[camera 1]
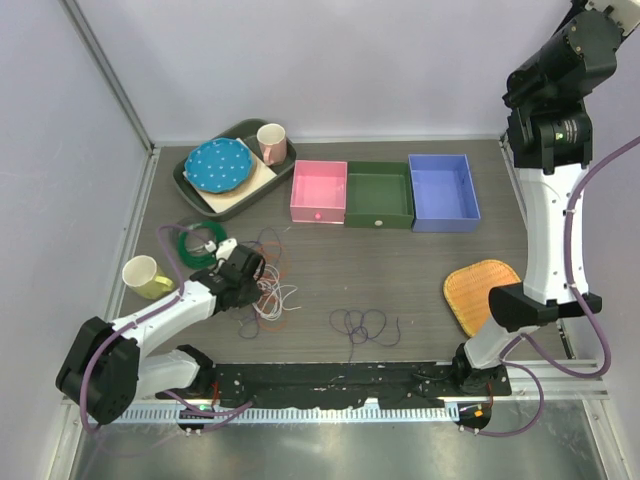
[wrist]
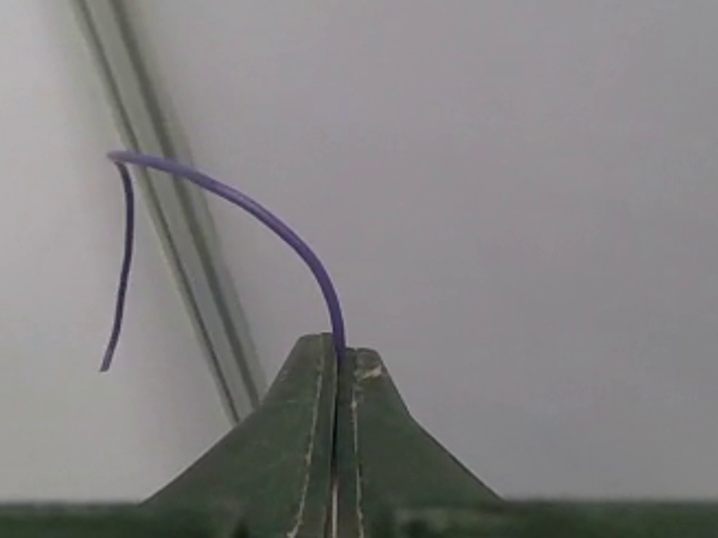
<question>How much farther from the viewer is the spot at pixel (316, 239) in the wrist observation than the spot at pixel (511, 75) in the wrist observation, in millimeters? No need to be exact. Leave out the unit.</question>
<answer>168</answer>
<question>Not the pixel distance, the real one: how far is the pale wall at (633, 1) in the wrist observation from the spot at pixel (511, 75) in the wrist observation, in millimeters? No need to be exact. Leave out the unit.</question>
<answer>66</answer>
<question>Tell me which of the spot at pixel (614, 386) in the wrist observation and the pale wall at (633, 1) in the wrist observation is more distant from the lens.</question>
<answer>spot at pixel (614, 386) in the wrist observation</answer>
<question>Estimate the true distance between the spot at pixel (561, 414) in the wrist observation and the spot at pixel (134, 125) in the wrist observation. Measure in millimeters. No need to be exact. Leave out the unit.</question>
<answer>337</answer>
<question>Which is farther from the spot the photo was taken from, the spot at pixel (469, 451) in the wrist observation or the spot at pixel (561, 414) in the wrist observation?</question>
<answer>spot at pixel (469, 451) in the wrist observation</answer>
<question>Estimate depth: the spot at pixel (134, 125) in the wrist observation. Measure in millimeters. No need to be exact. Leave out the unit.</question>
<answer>583</answer>
